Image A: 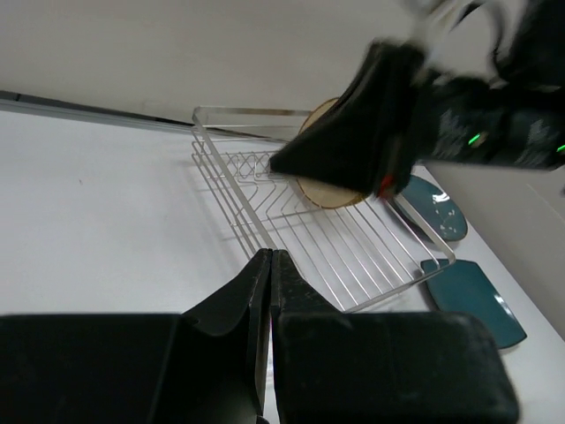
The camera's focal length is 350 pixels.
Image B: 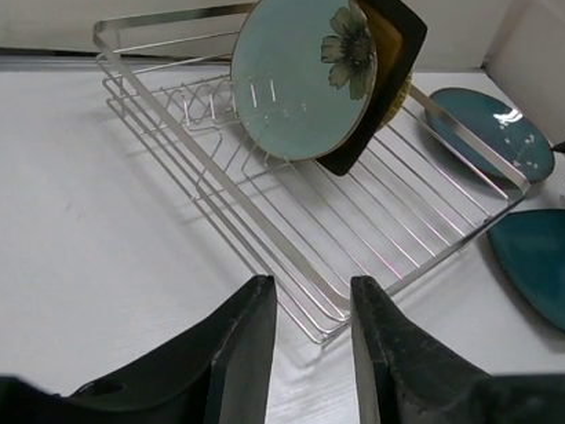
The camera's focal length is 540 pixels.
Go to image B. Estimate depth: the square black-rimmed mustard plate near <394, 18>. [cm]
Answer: 53.6
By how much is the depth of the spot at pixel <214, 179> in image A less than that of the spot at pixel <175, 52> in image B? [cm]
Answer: 14.3
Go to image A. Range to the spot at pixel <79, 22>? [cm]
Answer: 52.7
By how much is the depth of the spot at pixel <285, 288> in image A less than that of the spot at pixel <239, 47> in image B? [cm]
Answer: 54.7
